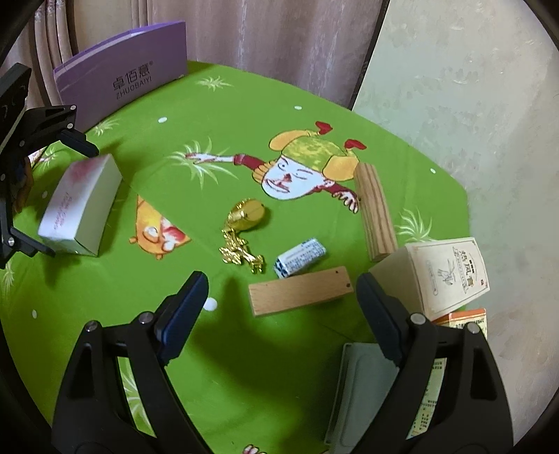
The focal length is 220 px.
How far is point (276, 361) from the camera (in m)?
0.110
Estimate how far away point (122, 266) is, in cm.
12.9
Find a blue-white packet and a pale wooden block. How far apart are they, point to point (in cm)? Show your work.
Blue-white packet: at (301, 257), depth ≈ 12.9 cm
Pale wooden block: at (299, 290), depth ≈ 11.7 cm
Difference in the image plane ≈ 1.7 cm
Depth difference = 12.9 - 11.7 = 1.2 cm
Total distance = √(difference in the image plane² + depth difference²) = √(1.7² + 1.2²) = 2.1 cm
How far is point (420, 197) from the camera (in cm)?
20.0
